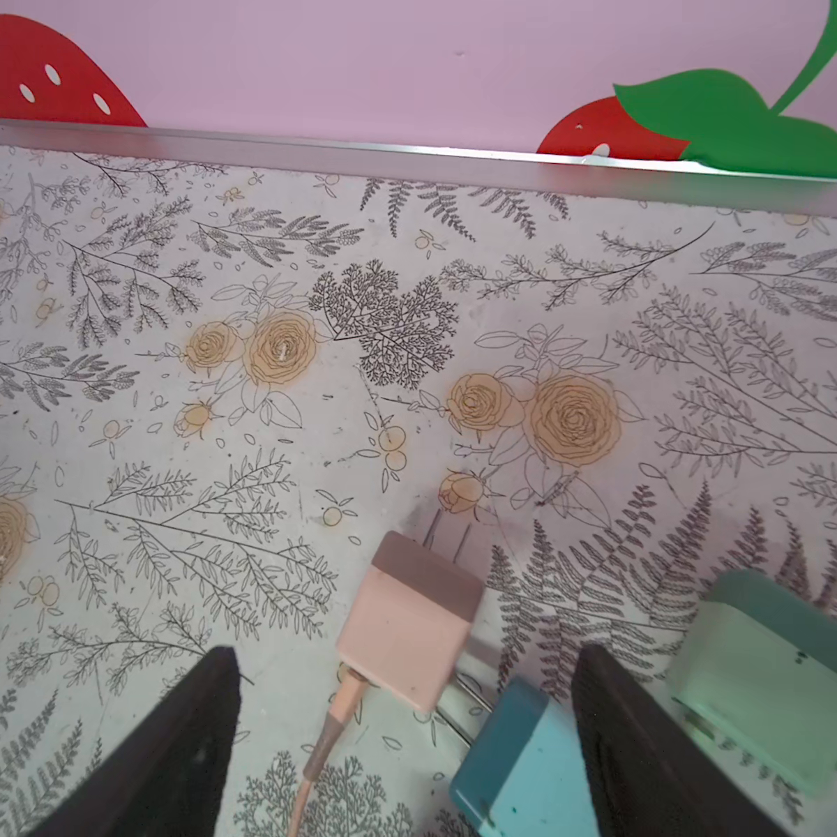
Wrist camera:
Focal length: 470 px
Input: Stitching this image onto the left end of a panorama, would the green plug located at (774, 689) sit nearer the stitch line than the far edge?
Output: yes
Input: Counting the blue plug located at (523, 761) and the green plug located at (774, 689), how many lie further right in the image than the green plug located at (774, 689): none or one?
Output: none
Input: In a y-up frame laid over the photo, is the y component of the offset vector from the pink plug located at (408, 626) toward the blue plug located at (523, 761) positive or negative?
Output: negative
